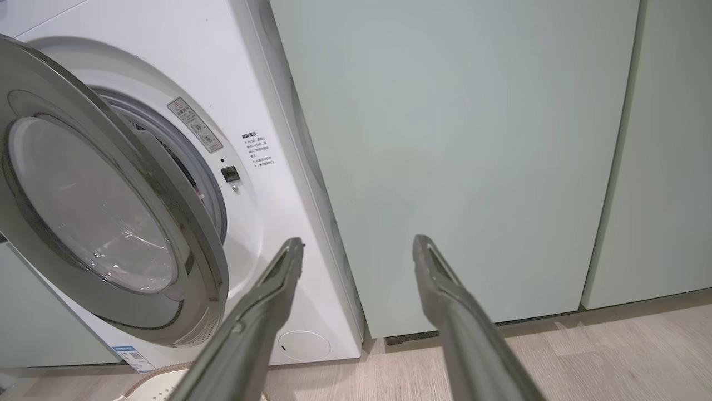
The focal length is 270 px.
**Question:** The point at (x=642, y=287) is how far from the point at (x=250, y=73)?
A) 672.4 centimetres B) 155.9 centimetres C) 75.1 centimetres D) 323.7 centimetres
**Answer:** C

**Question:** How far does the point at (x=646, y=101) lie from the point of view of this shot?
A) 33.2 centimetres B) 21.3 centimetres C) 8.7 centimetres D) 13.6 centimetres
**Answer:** A

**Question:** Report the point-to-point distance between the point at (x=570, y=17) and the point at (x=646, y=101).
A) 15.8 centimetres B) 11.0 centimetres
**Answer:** A

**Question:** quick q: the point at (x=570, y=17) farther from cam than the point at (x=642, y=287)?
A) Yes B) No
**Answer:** B

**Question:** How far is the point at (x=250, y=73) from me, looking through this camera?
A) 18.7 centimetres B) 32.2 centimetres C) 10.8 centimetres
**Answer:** B

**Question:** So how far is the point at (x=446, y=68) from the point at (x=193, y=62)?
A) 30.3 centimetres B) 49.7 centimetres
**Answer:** A

